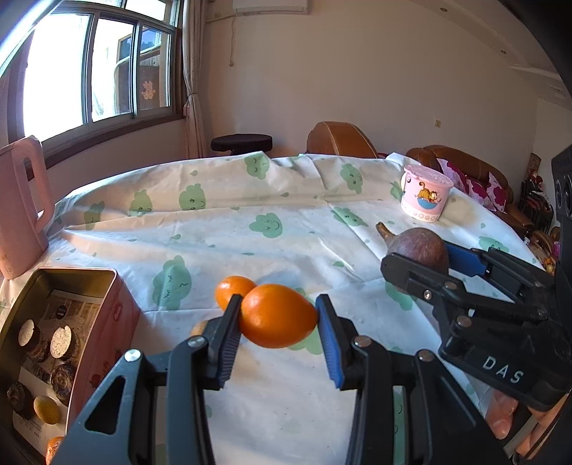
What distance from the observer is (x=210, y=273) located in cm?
21.4

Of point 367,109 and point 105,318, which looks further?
point 367,109

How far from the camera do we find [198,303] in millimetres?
183

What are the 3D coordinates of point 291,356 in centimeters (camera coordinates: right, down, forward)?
(0.9, 8.3, 14.8)

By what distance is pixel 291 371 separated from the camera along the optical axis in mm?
138

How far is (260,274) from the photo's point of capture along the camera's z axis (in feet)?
0.707

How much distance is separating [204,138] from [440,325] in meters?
2.446

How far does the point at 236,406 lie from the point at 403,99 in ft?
9.270

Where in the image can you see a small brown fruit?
(198,327)

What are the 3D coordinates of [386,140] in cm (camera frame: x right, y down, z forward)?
(124.5, -122.1, 211.8)

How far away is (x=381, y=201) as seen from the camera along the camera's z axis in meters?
0.383

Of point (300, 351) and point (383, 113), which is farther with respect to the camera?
point (383, 113)

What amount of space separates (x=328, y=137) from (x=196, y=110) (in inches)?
56.25

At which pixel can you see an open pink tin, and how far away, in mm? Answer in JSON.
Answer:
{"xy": [117, 307], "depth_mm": 132}

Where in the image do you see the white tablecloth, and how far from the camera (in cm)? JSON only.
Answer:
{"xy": [286, 200], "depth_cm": 34.8}

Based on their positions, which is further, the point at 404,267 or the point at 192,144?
the point at 192,144

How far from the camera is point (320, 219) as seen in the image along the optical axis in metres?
0.313

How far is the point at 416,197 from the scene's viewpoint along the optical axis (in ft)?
1.072

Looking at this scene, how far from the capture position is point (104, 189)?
28.9 centimetres

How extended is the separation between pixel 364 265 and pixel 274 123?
2353mm
